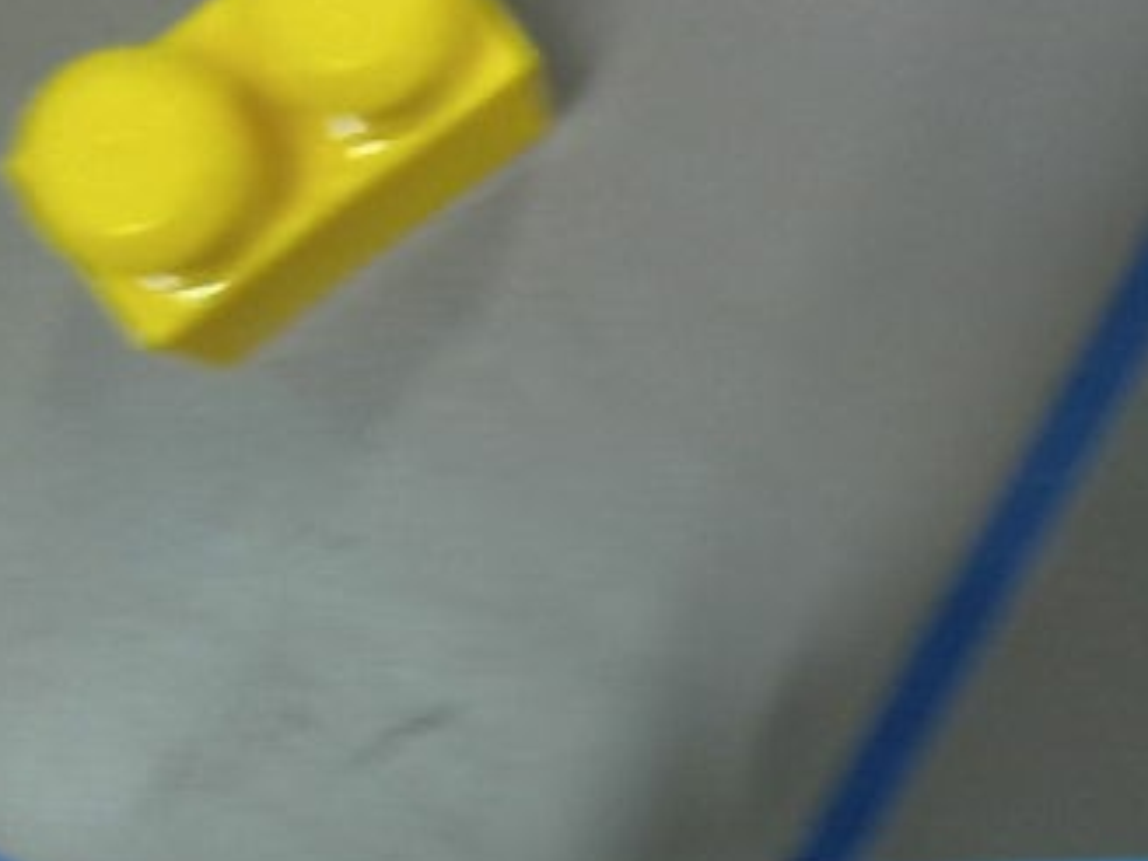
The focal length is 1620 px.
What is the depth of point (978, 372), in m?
0.257
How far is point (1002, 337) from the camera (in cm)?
25.7
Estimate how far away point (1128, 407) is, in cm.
25.9
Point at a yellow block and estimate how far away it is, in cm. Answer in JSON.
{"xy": [215, 169], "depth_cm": 20.0}
